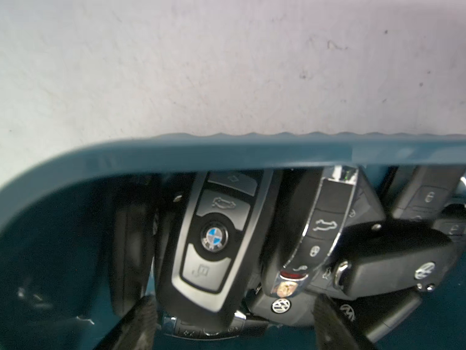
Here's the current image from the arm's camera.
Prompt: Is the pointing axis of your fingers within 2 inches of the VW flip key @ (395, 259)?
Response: No.

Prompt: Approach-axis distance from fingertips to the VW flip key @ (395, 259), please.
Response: 1.7 centimeters.

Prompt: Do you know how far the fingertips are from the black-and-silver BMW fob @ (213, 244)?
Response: 3.4 centimeters.

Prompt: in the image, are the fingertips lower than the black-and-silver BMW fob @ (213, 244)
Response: Yes.

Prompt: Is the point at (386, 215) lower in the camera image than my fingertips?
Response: No.

